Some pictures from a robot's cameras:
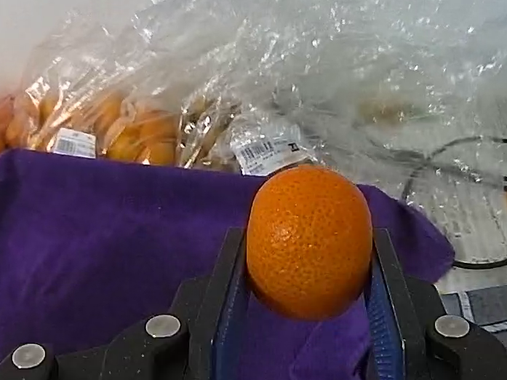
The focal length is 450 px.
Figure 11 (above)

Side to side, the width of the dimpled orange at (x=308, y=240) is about 2.9 centimeters.
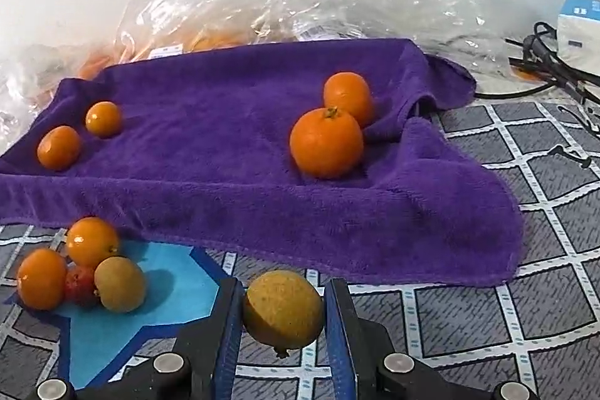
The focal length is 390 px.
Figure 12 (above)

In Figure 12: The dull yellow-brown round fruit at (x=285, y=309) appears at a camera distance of 10.6 centimeters.
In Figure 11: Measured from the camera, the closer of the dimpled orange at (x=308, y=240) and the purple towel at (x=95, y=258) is the dimpled orange.
